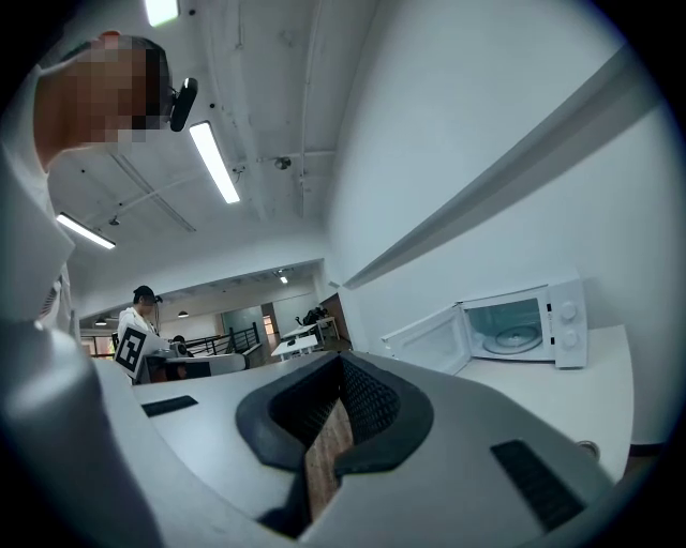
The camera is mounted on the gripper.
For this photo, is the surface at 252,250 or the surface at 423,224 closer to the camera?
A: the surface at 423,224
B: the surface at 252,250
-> A
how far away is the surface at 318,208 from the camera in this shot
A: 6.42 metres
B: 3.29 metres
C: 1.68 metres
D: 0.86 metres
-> B
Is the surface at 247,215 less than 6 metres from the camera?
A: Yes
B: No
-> A
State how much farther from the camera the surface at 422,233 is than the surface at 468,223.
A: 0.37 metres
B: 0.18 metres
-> A
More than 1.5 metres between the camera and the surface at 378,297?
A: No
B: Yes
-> B
